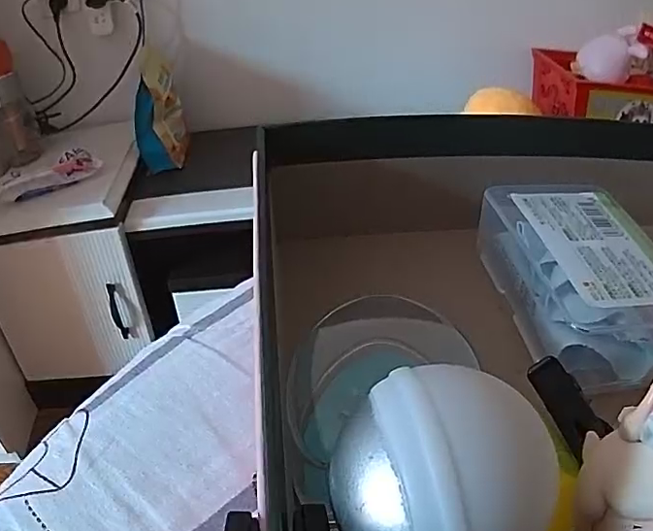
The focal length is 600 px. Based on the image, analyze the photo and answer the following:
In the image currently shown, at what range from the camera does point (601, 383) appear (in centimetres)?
18.2

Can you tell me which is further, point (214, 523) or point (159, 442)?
point (159, 442)

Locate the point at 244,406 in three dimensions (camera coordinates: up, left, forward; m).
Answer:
(-0.045, 0.026, 0.187)

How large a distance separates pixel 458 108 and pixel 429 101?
6.7 centimetres

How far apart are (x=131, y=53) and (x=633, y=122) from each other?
1061 mm

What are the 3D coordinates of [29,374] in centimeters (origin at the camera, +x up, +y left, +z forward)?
(-20.2, 59.2, 107.7)

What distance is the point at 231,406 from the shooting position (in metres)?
0.187

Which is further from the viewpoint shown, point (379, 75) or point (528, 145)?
point (379, 75)

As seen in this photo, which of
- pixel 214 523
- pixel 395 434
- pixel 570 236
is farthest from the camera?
pixel 570 236

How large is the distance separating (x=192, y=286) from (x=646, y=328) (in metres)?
0.892

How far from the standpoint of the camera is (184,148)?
111.0 cm

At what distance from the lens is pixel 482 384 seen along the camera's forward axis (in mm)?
104

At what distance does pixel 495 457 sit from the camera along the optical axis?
9.1 cm

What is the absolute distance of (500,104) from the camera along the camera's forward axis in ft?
3.170

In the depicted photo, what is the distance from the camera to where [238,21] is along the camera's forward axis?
110.6 centimetres

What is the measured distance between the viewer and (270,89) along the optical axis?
3.915 feet

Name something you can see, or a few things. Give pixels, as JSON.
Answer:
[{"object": "clear lidded case", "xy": [586, 281]}]

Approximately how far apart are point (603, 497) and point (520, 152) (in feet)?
0.572
